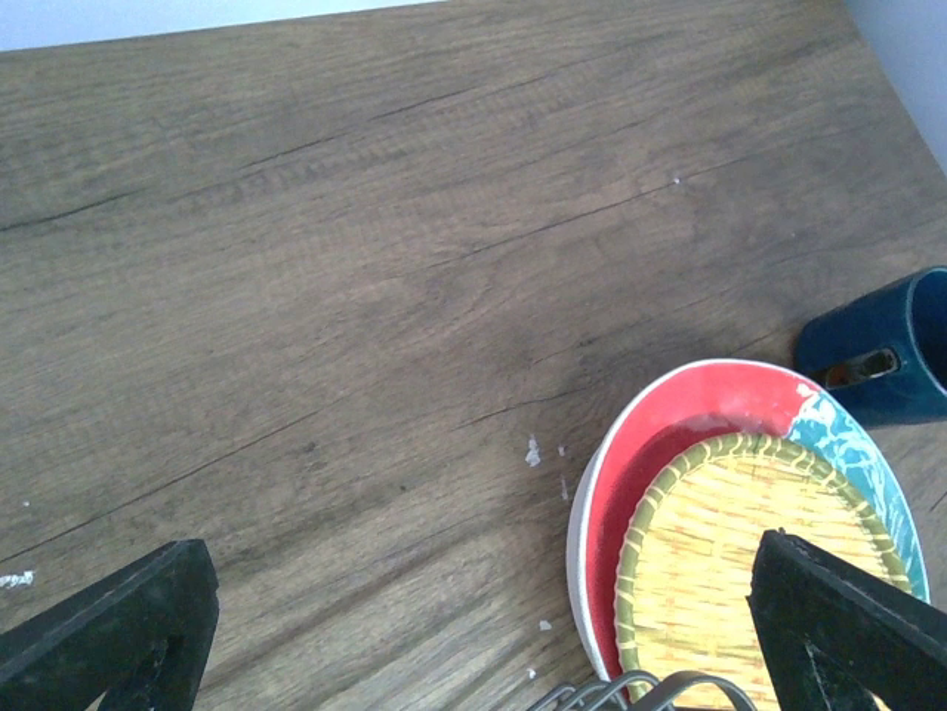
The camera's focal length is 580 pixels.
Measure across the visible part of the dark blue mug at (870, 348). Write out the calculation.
Physical size ~ 8.3 cm
Edge pixels: (870, 294), (870, 425)
Size in pixels = 425 - 294 = 131 px
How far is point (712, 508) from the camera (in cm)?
29.7
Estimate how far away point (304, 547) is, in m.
0.264
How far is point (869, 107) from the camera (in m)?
0.510
